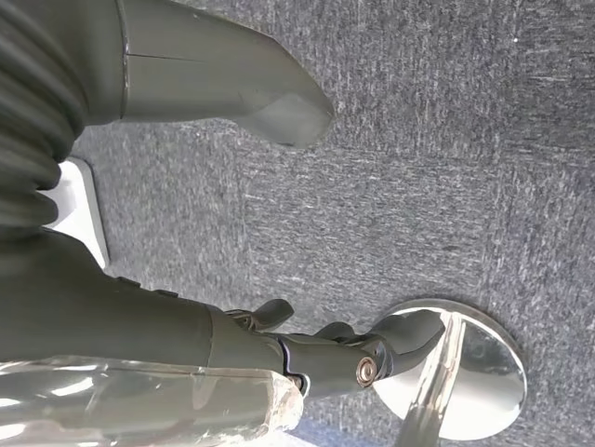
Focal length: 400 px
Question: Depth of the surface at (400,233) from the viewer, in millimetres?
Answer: 723 mm.

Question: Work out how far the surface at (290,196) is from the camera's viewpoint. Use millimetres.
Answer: 812 mm.

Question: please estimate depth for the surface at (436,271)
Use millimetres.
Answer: 714 mm.

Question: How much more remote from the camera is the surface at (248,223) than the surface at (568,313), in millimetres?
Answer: 267 mm.

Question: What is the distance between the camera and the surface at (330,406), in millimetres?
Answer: 996 mm.

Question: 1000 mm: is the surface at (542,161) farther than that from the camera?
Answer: No.

